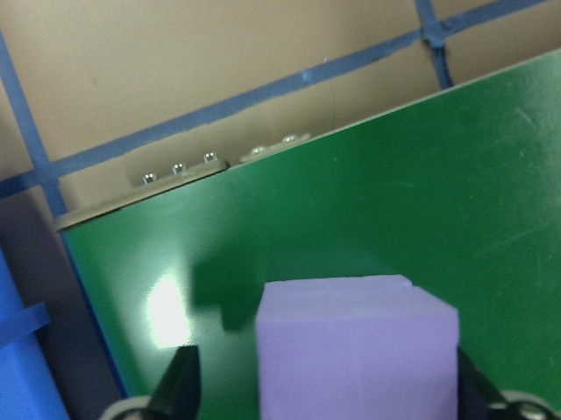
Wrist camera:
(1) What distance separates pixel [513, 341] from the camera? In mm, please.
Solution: 173 mm
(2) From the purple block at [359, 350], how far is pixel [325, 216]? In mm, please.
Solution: 63 mm
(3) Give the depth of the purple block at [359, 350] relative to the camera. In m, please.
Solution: 0.123 m
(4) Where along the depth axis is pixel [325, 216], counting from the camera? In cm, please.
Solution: 17.1 cm
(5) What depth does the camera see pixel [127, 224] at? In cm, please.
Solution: 17.1 cm
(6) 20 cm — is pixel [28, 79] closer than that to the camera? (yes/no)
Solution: No
